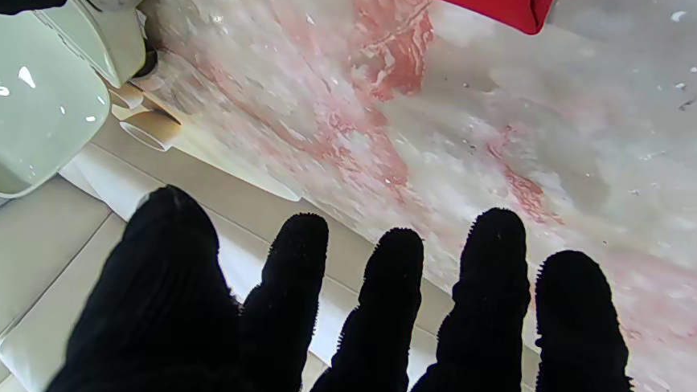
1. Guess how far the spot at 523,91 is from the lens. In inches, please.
8
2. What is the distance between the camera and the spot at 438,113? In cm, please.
25
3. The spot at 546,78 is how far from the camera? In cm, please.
19
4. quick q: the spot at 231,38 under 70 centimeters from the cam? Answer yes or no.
yes
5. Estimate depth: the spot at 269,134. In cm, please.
44
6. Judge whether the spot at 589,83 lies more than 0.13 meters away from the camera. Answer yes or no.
yes
